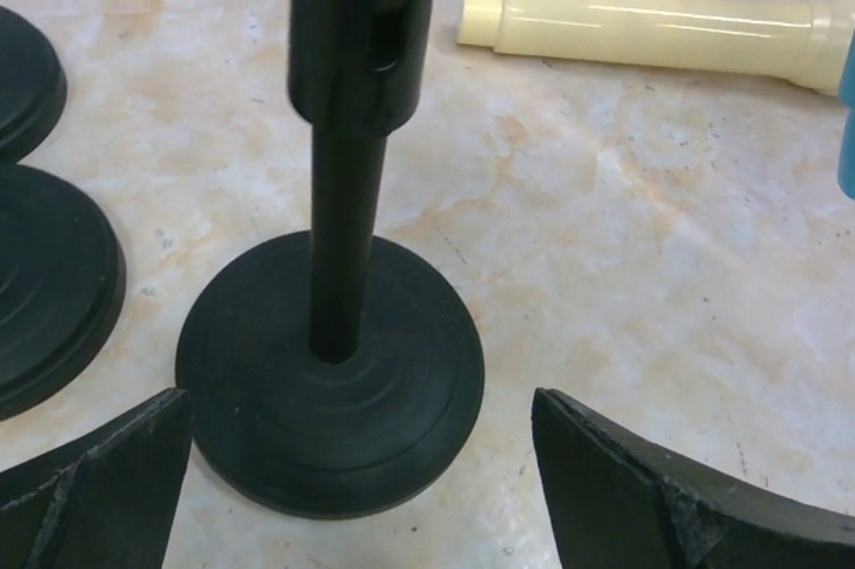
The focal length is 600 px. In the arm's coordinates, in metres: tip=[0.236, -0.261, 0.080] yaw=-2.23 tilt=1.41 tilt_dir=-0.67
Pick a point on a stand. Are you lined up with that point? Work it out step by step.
Stand: at (331, 372)
Spot straight below the gripper: (348, 471)
Gap right in the image ≈ -0.007 m
Gap up in the image ≈ 0.033 m
Image right, in the arm's axes = (cos(yaw), sin(yaw)) = (cos(-2.23), sin(-2.23)) = (-0.612, -0.790)
Image up, in the arm's axes = (-sin(yaw), cos(yaw)) = (0.790, -0.612)
Move = gap right · image right + gap up · image up = -0.007 · (-0.612, -0.790) + 0.033 · (0.790, -0.612) = (0.030, -0.015) m
Goal = tip + move = (0.236, -0.261) + (0.030, -0.015) = (0.266, -0.276) m
Length of the move = √(0.030² + (-0.015)²) = 0.034 m
Lined up (within 0.02 m)? 0.034 ≥ 0.02, so no
